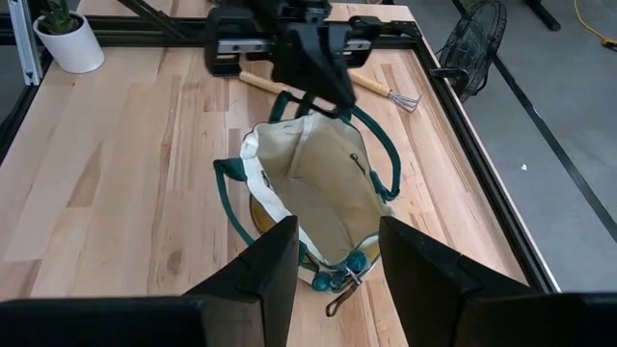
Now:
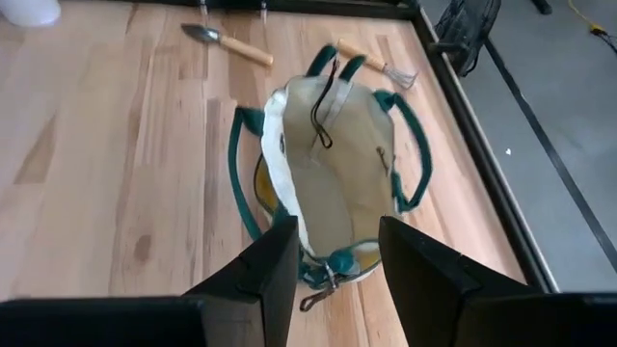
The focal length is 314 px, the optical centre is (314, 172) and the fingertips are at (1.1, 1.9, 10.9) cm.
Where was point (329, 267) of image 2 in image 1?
[349, 269]
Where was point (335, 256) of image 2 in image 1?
[352, 258]
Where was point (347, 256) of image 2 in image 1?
[360, 256]
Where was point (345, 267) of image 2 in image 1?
[361, 266]
